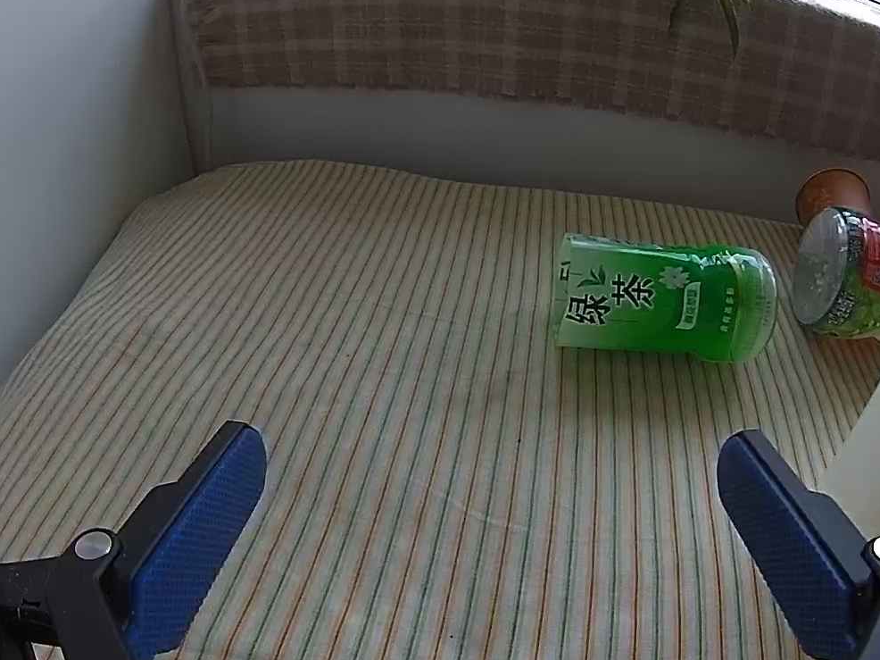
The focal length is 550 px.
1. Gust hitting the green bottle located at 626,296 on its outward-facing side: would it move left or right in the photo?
Left.
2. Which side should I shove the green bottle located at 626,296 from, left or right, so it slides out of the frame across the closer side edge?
Left.
